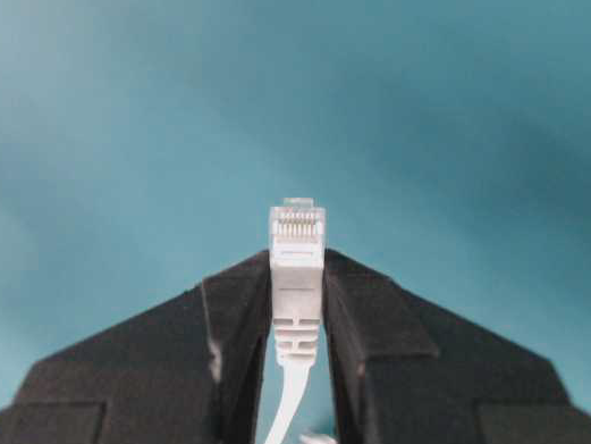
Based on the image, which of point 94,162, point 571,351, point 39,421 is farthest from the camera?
point 94,162

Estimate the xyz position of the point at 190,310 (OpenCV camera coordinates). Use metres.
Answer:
(-0.014, 0.012, 0.101)

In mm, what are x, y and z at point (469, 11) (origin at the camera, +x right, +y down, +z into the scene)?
(55, -67, 235)

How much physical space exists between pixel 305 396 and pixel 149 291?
0.201 ft

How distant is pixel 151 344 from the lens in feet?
0.289

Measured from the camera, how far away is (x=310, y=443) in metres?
0.215

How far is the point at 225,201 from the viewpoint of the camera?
0.240 meters

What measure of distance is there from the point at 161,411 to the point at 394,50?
0.606ft

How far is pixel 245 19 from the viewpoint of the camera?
0.247m

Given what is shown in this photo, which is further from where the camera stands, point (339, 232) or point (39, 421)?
point (339, 232)

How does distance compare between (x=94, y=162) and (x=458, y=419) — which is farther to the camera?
(x=94, y=162)

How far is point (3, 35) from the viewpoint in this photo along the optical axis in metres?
0.261

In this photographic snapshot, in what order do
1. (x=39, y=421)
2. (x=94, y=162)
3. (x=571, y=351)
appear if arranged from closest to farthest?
(x=39, y=421), (x=571, y=351), (x=94, y=162)

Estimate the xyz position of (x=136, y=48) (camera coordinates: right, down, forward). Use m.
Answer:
(-0.054, -0.059, 0.252)

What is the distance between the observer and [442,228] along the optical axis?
0.745 ft

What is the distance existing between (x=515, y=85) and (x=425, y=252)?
0.193 feet

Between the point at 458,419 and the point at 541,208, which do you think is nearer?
the point at 458,419

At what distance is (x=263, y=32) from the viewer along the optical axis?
0.246 metres

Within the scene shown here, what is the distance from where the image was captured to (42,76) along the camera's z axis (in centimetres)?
25.7

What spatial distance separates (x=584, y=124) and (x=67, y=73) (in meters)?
0.170

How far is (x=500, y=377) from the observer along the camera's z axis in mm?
81

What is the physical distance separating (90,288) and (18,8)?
0.103 metres

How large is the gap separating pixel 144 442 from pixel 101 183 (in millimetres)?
187
